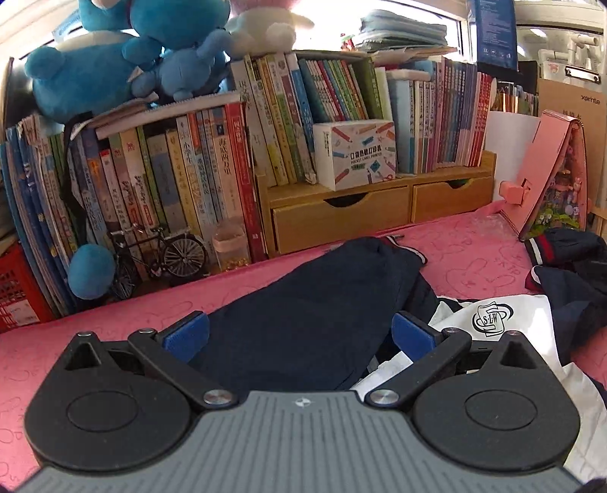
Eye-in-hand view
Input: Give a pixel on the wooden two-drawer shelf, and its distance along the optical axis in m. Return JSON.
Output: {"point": [379, 211], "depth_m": 0.444}
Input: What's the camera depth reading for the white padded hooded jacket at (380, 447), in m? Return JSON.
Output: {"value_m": null}
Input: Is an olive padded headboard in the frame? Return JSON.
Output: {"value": false}
